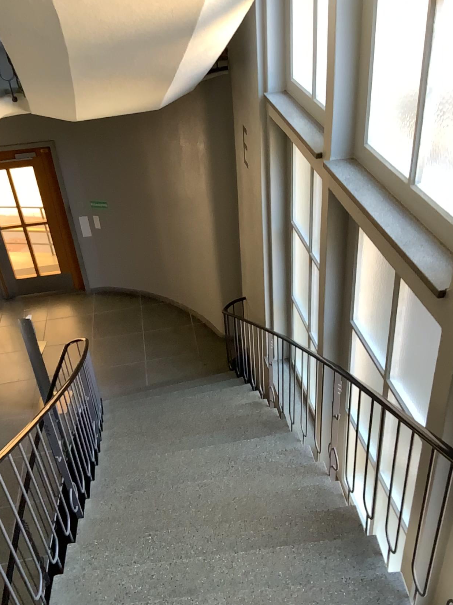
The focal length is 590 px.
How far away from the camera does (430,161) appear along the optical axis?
8.61 feet

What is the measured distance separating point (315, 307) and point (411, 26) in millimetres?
1955

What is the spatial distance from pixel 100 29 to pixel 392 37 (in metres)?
1.58

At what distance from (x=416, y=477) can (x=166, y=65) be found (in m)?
3.15

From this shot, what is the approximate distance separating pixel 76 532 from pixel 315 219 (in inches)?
96.9

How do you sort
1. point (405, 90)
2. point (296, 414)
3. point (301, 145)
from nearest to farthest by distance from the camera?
point (405, 90)
point (301, 145)
point (296, 414)

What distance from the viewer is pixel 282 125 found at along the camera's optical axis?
4483mm

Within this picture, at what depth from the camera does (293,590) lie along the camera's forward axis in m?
2.59

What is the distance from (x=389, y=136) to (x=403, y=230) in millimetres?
701

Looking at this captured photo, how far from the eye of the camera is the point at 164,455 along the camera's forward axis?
15.0 ft

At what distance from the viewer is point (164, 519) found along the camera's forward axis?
3420 millimetres

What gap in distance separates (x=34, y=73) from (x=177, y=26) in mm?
1276

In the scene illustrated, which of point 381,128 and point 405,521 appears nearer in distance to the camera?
point 405,521

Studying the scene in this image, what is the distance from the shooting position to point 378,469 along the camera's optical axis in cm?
282

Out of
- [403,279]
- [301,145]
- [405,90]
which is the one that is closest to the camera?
[403,279]

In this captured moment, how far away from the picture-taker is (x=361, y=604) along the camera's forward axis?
97.1 inches

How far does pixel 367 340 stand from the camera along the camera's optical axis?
3.88 m

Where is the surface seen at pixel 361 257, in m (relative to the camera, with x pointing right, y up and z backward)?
(0.90, 0.30, -3.90)

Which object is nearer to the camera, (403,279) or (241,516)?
(403,279)

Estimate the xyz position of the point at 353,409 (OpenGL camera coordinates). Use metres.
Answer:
(0.72, -0.60, -3.28)

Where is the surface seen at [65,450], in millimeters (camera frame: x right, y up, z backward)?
(-956, -875, -3483)

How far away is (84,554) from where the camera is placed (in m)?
3.08

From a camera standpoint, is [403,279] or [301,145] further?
[301,145]
